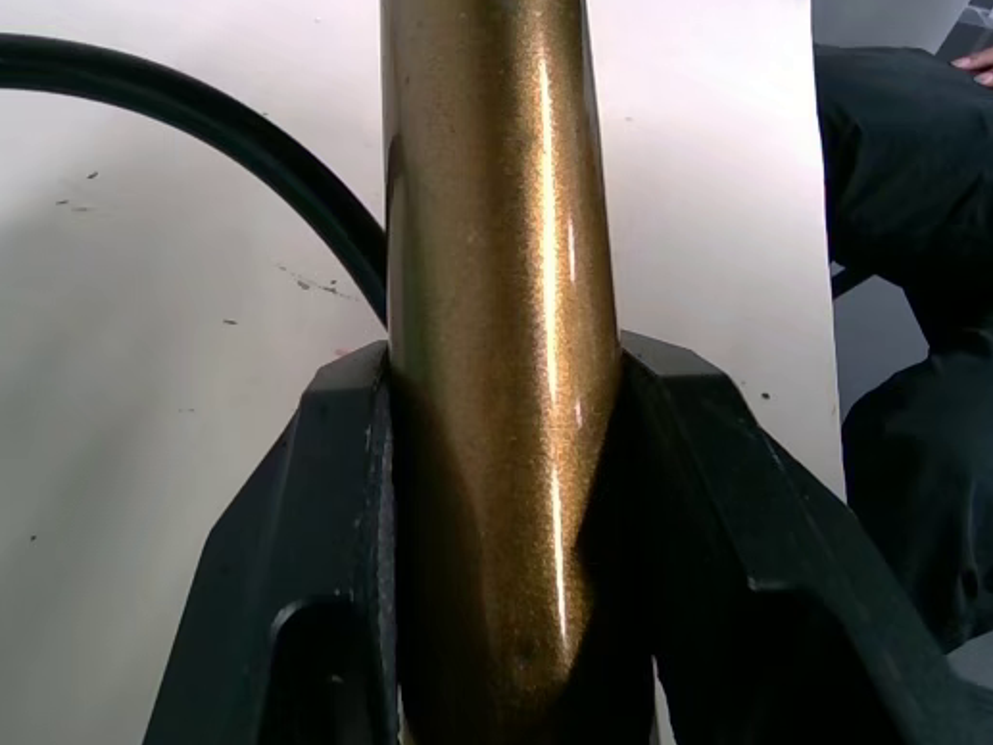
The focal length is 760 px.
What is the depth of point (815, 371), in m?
0.23
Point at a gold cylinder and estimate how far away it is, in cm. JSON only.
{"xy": [504, 323], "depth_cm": 7.3}
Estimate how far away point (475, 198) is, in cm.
7.7
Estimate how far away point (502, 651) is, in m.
0.07
